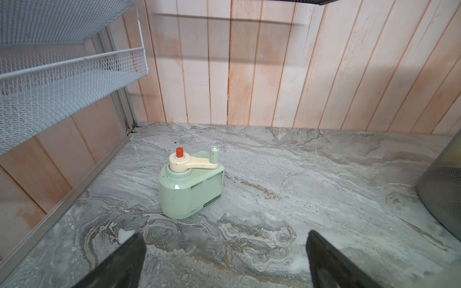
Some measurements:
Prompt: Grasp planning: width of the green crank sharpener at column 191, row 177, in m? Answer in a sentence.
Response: The estimated width of the green crank sharpener at column 191, row 177 is 0.087 m.

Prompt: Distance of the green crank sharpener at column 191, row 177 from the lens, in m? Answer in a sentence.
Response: Looking through the camera, the green crank sharpener at column 191, row 177 is about 0.204 m away.

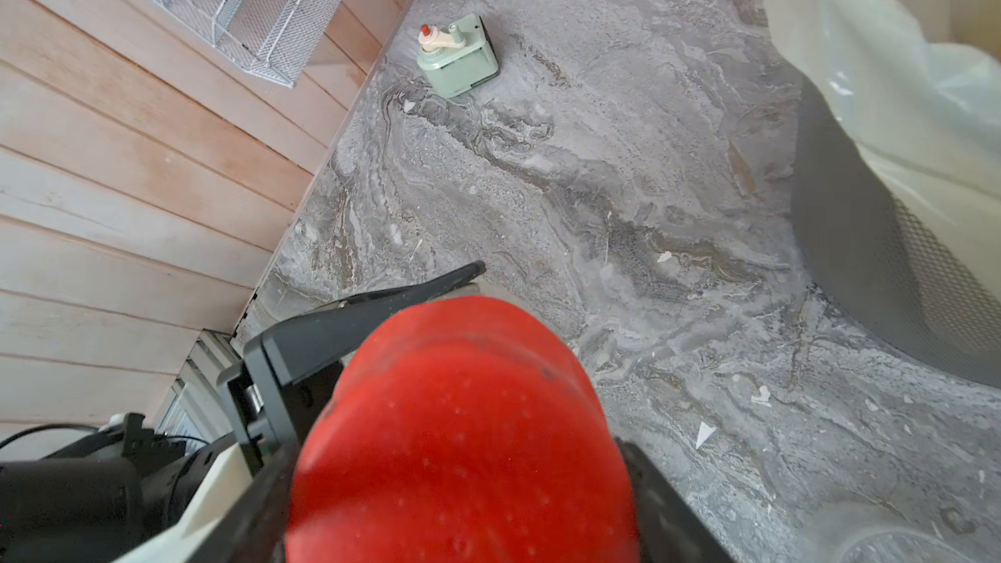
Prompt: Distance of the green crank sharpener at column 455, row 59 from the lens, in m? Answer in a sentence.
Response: Looking through the camera, the green crank sharpener at column 455, row 59 is about 0.524 m away.

